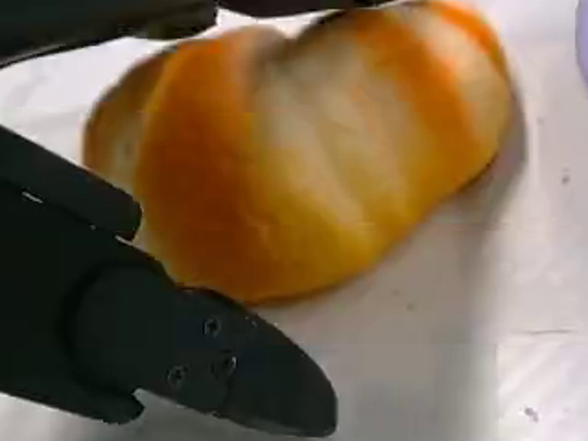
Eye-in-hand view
How far is the spot at pixel (264, 369) from where the picture was taken in millimetres?
112
Distance, the spot at pixel (246, 334) to the bread at (303, 150) in millimetres?
46
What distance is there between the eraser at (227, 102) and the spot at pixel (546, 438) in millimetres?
eraser not visible
